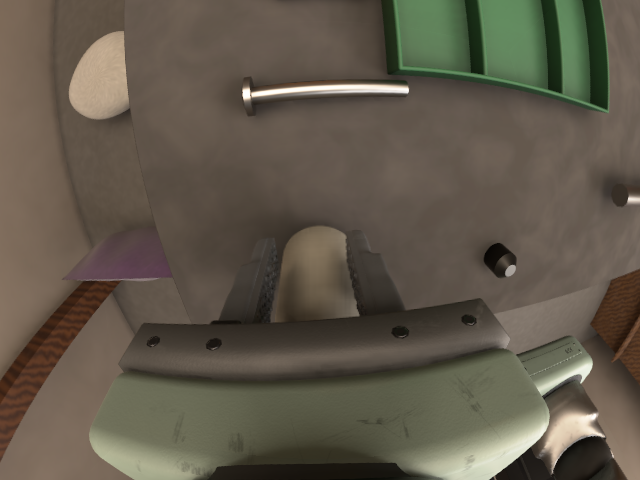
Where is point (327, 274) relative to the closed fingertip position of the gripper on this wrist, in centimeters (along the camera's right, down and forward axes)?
(0.9, 1.4, -1.2)

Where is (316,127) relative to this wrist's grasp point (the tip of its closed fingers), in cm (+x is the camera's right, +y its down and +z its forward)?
(0.3, -8.1, 1.3)

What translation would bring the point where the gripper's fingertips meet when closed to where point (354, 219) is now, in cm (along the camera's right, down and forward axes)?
(3.1, -2.1, 4.4)

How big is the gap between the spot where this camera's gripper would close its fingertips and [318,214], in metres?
0.048

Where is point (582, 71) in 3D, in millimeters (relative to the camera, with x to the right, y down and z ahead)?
(245, -157, 141)

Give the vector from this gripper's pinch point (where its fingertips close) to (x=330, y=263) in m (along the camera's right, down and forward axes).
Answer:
(0.011, 0.008, -0.002)

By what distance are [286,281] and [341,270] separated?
0.033 meters

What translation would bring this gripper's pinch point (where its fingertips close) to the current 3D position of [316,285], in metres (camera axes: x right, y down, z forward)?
(0.003, 0.018, -0.020)

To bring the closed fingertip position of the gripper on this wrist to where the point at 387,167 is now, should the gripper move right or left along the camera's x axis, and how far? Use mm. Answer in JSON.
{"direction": "right", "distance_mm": 53}

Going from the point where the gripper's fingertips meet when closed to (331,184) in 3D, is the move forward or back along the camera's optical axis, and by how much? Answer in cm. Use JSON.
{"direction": "forward", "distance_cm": 3.2}

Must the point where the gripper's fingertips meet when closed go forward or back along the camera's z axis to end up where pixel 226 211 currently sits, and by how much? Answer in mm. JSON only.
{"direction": "forward", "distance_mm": 38}

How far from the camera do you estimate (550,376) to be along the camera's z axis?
31.0 centimetres

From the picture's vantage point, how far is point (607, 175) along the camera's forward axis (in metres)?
0.190

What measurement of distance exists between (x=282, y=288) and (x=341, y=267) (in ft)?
0.120

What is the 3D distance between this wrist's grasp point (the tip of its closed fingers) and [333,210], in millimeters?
51

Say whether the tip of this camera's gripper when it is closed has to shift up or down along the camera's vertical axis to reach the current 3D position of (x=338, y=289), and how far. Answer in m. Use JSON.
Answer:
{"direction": "down", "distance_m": 0.020}

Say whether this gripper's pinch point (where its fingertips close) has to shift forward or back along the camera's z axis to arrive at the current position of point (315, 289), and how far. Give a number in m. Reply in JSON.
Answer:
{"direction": "back", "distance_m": 0.022}

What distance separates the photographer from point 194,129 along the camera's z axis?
0.567 feet

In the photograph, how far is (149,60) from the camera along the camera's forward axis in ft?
0.479

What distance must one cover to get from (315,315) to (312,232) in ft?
0.250
